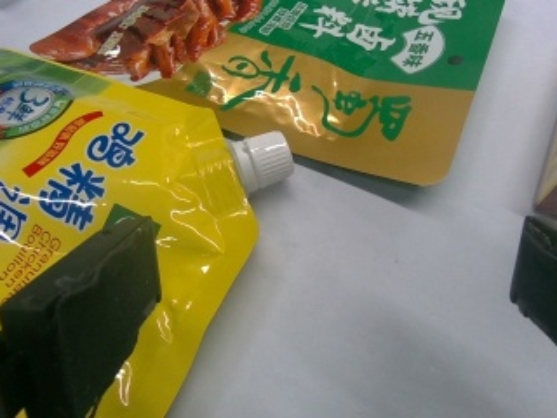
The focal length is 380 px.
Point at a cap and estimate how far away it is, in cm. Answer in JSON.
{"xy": [263, 155], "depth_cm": 14.8}
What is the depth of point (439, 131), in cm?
16.2
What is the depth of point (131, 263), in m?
0.077
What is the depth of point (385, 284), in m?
0.141
